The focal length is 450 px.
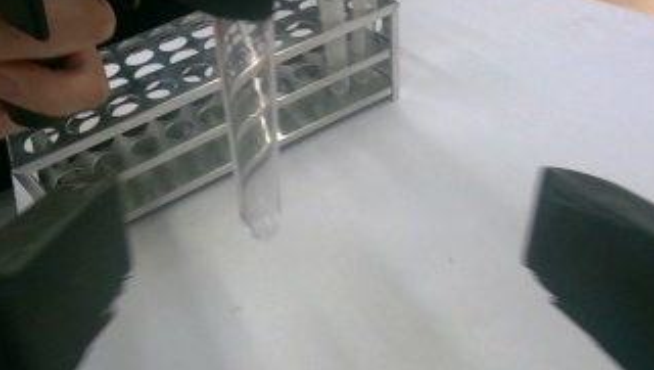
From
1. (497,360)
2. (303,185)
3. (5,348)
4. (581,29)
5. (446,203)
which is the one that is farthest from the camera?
(581,29)

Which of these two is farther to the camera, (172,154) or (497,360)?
(172,154)

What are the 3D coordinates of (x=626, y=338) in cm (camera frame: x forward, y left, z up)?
(7.3, -4.7, -2.4)

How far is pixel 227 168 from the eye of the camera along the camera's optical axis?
0.290 metres

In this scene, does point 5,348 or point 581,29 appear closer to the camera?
point 5,348

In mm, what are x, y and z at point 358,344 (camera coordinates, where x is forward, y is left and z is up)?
(206, -14, -74)

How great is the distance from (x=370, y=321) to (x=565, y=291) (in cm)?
14.1

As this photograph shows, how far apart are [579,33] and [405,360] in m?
0.310

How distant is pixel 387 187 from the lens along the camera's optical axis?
0.901ft

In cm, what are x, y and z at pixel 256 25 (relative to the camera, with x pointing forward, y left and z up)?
(9.3, 1.5, 3.4)

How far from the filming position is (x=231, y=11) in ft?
0.284

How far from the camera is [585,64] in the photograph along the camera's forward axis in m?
0.339

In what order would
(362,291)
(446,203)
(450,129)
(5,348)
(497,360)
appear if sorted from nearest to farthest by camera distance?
(5,348) → (497,360) → (362,291) → (446,203) → (450,129)

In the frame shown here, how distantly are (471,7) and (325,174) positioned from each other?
0.248m

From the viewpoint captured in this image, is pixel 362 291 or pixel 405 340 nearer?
pixel 405 340

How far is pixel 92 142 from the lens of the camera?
0.229 metres

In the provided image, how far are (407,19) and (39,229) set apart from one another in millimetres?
408

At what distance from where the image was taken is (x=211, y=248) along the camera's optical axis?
25.5cm

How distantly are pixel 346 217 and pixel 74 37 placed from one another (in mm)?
165

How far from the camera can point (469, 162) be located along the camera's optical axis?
0.922 ft

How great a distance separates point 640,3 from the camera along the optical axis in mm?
426

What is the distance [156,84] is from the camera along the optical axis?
256mm

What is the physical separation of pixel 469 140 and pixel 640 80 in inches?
5.15
